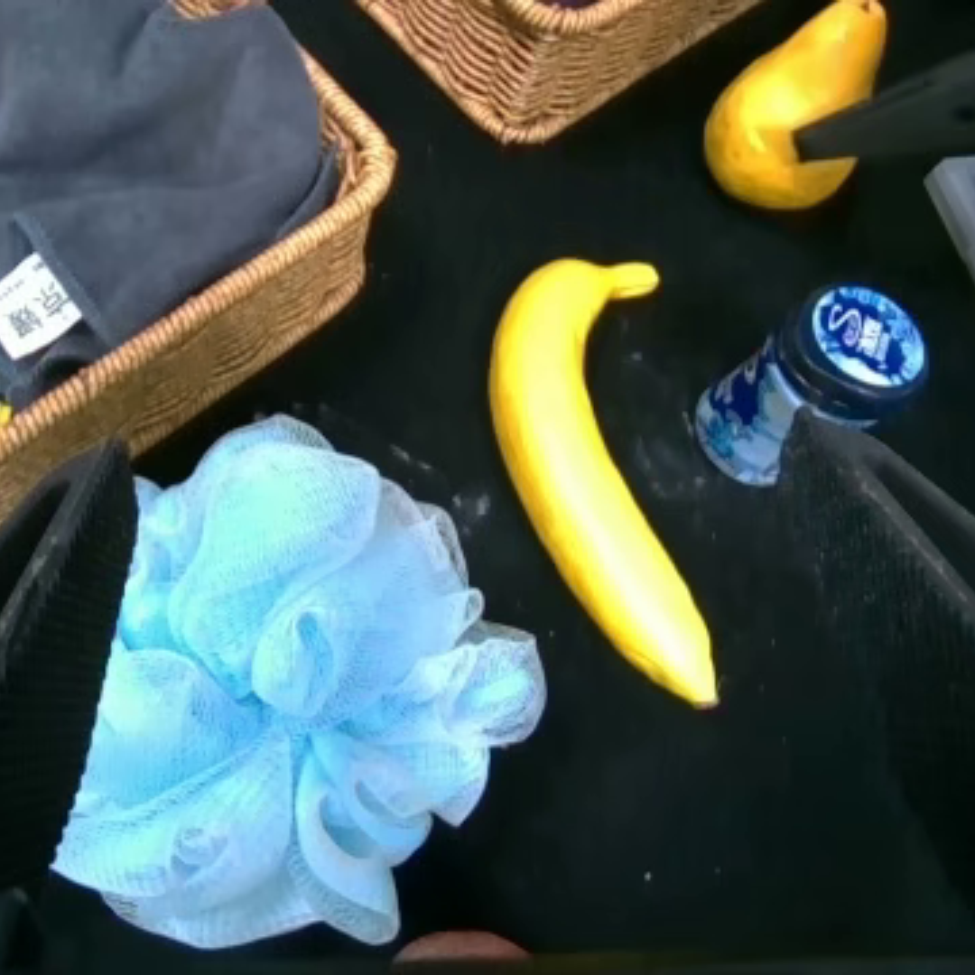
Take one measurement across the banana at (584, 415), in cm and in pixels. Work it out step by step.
Real span ≈ 15.5 cm
Opposite edges: (562, 260), (618, 649)
Apparent span = √((618 − 562)² + (649 − 260)²) = 393 px
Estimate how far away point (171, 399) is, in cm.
30.8
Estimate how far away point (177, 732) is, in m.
0.196
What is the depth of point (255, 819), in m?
0.197
